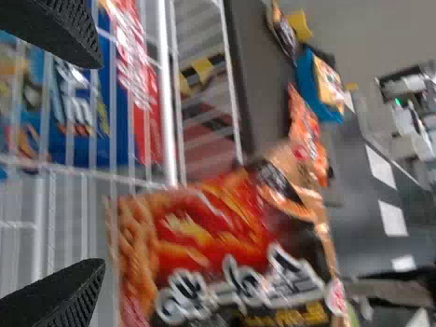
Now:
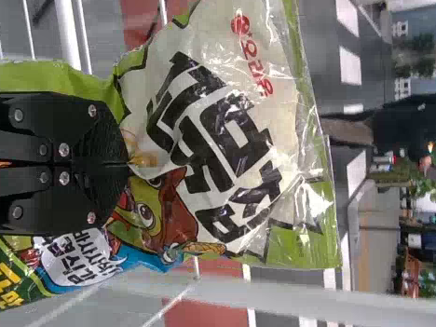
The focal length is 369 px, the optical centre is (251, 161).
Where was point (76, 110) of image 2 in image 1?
moved
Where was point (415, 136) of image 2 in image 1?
out of view
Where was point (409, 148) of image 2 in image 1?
out of view
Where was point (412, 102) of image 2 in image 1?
out of view
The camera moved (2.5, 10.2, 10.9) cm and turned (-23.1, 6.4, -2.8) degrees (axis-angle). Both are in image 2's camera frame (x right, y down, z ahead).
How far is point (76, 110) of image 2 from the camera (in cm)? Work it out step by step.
Same point in image 1: it moved, so can't triangulate
Estimated depth ≈ 13.5 cm
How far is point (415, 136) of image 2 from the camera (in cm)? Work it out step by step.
Same point in image 1: out of view, so can't triangulate
Estimated depth ≈ 283.0 cm
